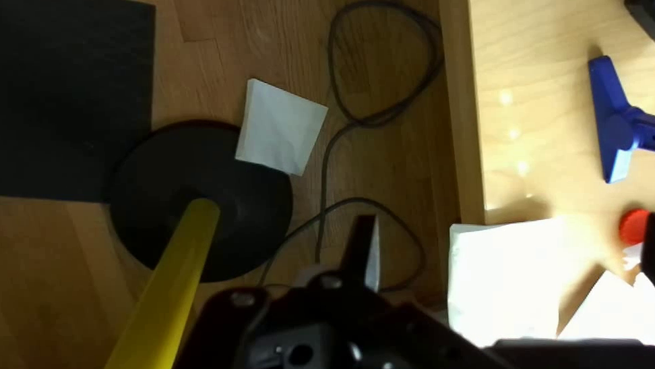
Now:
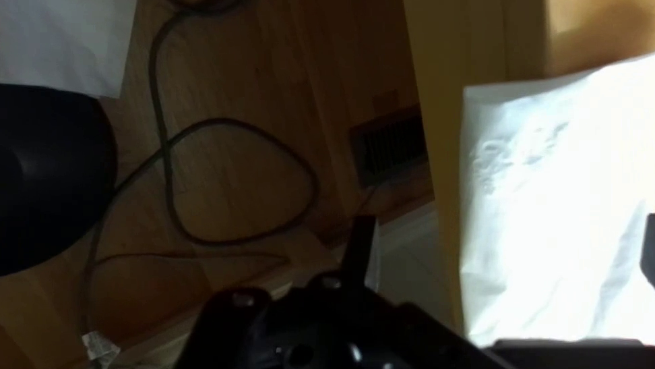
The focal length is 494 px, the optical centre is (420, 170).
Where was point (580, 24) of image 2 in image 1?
[501, 206]
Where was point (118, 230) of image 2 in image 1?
[281, 266]
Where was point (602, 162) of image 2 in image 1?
[516, 263]
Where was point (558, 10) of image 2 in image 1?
[491, 201]
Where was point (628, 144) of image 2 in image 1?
[531, 258]
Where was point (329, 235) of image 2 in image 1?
[426, 301]
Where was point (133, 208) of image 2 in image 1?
[293, 252]
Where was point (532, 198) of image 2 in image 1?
[478, 273]
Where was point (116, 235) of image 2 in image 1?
[279, 269]
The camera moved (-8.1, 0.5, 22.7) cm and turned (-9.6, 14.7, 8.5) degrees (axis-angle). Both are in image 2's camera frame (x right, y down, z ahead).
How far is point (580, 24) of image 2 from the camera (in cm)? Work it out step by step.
In image 1: (501, 206)
Lens distortion: small
Without the rotation = (501, 206) rotated by (9.6, -14.7, -8.5) degrees = (372, 120)
Disparity in x = 372 − 580 = -208 px
Pixels from centre = 372 − 420 = -48 px
Depth = (focal length × move right − pixels from centre × move ahead) / disparity = (494 × (-8.1) − (-48) × 22.7) / (-208) = (-4001.4 − (-1089.6)) / (-208) = -2911.8 / (-208) = 14.0 cm
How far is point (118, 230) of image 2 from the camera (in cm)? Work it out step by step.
In image 1: (281, 266)
Lens distortion: small
Without the rotation = (281, 266) rotated by (9.6, -14.7, -8.5) degrees = (147, 219)
Disparity in x = 147 − 118 = 29 px
Pixels from centre = 147 − 420 = -273 px
Depth = (focal length × move right − pixels from centre × move ahead) / disparity = (494 × (-8.1) − (-273) × 22.7) / 29 = (-4001.4 − (-6197.1)) / 29 = 2195.7 / 29 = 75.7 cm
